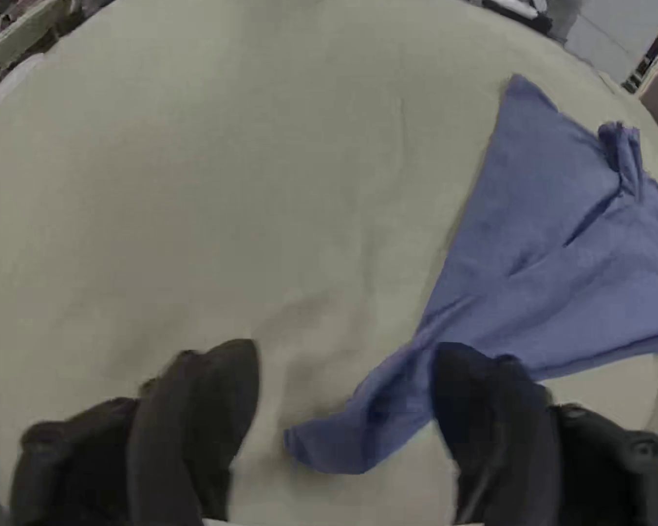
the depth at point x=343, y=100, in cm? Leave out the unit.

22.4

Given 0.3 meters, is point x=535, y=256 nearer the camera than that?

yes

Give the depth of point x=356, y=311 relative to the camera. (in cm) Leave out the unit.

15.3

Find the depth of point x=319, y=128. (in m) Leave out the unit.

0.206

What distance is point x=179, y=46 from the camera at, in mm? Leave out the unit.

258

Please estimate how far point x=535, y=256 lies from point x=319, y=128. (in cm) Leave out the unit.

19.5

